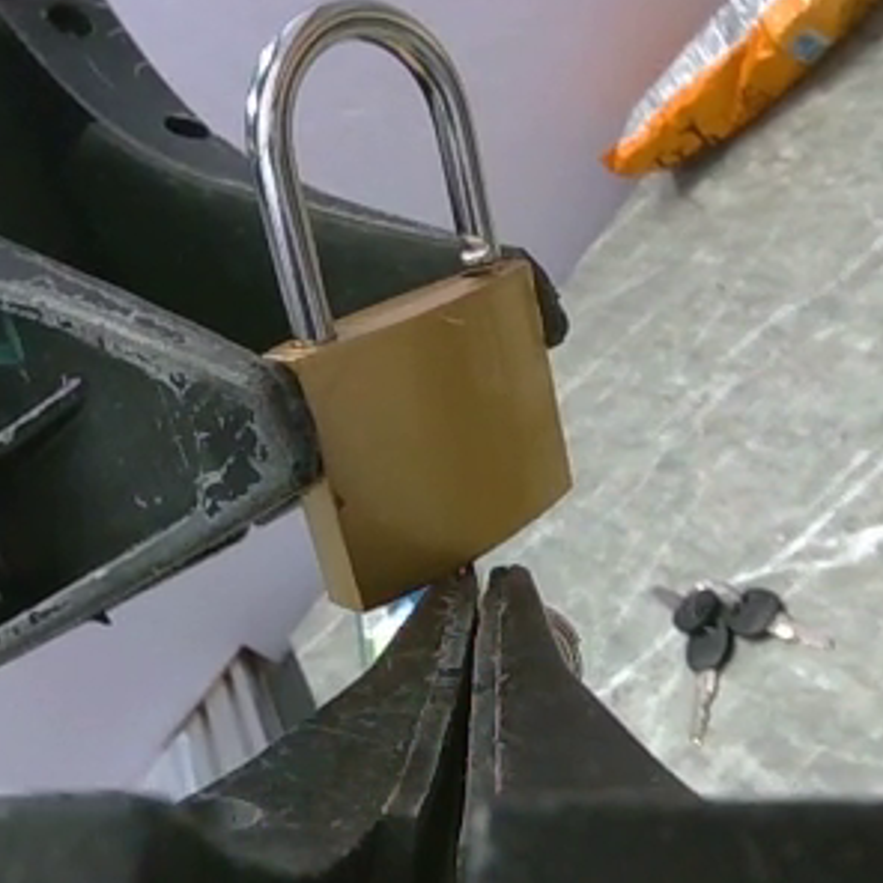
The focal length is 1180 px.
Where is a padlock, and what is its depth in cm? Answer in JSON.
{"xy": [431, 386], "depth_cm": 13.1}
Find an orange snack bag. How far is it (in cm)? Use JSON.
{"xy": [789, 13], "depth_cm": 66.5}
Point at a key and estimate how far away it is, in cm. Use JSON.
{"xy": [708, 648], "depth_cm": 48.9}
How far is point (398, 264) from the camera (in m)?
0.15
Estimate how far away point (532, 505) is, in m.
0.14
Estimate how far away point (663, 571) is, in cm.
54.6
